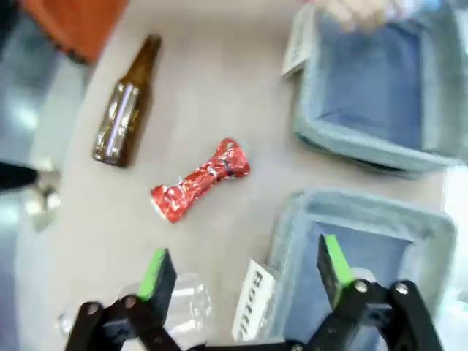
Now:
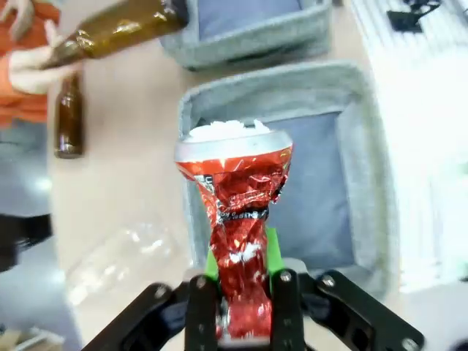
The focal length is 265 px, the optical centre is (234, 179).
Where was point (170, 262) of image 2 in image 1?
[198, 326]
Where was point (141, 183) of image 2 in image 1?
[194, 236]
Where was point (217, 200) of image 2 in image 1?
moved
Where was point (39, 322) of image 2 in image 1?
out of view
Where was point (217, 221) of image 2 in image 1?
moved
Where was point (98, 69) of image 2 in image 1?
[179, 68]
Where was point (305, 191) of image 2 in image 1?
hidden
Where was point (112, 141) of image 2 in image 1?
[173, 169]
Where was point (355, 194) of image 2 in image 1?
hidden
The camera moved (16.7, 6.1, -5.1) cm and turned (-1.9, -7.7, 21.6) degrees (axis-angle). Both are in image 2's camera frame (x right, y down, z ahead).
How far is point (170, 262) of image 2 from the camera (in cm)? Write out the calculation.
In image 1: (198, 326)
Lens distortion: too large to triangulate
Estimated depth ≈ 38.0 cm
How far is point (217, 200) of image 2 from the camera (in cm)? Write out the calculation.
In image 1: it moved, so can't triangulate
Estimated depth ≈ 11.0 cm
